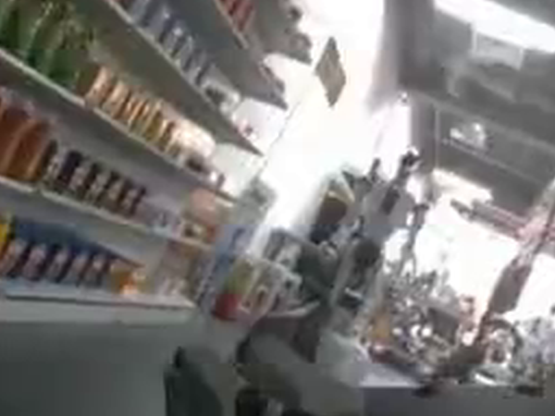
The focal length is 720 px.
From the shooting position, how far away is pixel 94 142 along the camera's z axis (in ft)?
10.28

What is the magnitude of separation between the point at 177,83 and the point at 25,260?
0.99m

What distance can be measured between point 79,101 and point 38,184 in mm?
328

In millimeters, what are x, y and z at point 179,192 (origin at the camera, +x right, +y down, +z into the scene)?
(-531, -95, 4320)

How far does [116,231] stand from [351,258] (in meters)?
2.73

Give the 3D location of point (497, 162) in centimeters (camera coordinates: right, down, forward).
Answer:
(305.2, -62.5, 969.3)

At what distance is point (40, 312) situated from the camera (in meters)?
3.07

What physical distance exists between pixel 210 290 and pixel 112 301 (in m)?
1.81

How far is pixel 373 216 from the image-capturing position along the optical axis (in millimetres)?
5948

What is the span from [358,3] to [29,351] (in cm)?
505.8

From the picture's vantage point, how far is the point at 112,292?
12.328ft

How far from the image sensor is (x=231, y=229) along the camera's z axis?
5475mm

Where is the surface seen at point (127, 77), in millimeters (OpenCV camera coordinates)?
(-605, -549, 3161)

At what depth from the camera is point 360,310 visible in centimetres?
608.7

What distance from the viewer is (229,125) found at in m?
4.08

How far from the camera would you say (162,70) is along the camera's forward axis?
3.10 metres

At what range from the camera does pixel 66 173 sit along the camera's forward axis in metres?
2.82
